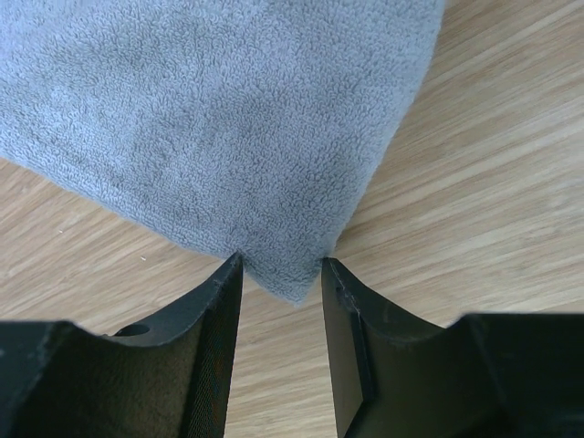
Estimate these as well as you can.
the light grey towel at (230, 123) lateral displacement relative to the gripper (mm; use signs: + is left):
20
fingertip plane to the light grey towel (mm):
33
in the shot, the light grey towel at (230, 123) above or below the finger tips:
above
